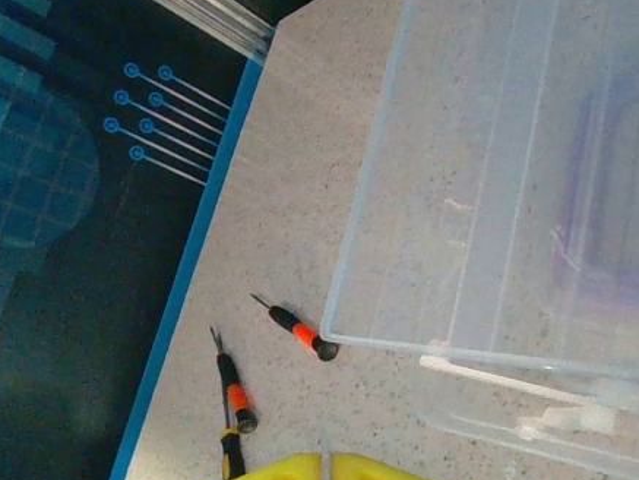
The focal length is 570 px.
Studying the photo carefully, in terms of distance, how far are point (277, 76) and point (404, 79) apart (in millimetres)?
460

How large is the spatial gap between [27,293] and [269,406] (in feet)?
1.138

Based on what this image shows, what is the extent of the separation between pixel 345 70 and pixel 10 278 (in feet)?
1.386

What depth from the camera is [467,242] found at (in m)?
0.181

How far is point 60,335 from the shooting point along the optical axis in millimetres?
651

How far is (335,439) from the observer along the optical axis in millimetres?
377

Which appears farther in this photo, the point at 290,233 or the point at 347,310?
the point at 290,233

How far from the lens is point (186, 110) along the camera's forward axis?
742 mm

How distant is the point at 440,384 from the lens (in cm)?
32.7

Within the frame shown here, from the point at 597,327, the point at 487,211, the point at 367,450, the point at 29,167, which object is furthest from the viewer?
the point at 29,167

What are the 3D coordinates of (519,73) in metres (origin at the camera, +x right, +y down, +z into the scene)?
(0.068, -0.056, 0.198)

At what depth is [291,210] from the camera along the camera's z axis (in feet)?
1.754

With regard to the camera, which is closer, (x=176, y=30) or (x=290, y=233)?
(x=290, y=233)

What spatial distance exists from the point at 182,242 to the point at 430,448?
498 mm

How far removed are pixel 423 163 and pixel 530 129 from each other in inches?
1.74

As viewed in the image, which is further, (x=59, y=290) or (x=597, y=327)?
(x=59, y=290)

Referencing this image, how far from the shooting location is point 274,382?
457mm

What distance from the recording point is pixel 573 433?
25.7 cm

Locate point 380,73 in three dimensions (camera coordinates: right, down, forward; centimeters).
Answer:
(5.2, -14.2, 49.7)

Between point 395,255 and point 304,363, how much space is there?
233 millimetres

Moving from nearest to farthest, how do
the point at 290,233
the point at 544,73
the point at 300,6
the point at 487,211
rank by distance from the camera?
the point at 487,211
the point at 544,73
the point at 290,233
the point at 300,6

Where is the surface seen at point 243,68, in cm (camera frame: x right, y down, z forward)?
(-10.3, -23.2, 78.9)

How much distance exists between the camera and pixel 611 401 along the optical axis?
0.424 ft
